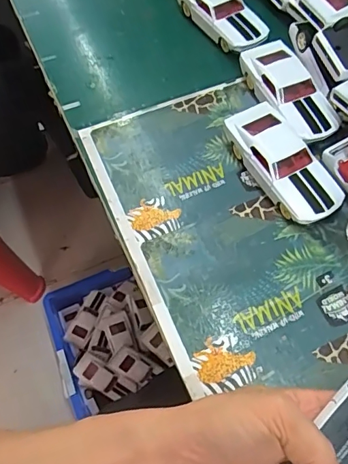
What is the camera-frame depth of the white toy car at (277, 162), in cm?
41.5
